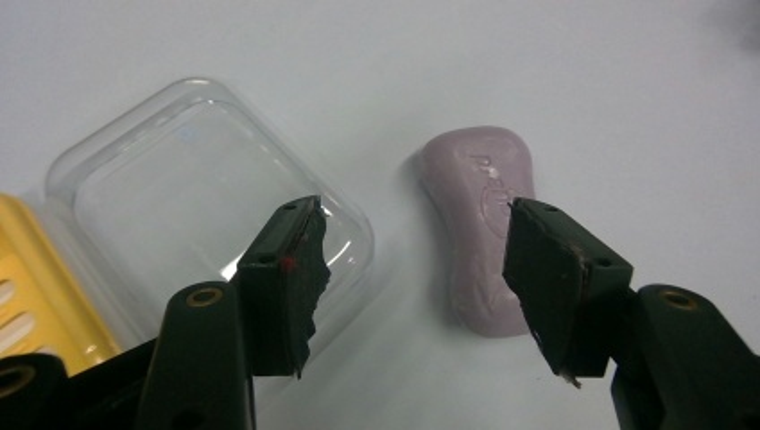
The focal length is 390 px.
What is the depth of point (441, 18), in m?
0.23
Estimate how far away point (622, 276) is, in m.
0.07
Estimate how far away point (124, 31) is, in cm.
22.0
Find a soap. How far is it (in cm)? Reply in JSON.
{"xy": [484, 235], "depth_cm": 15.2}
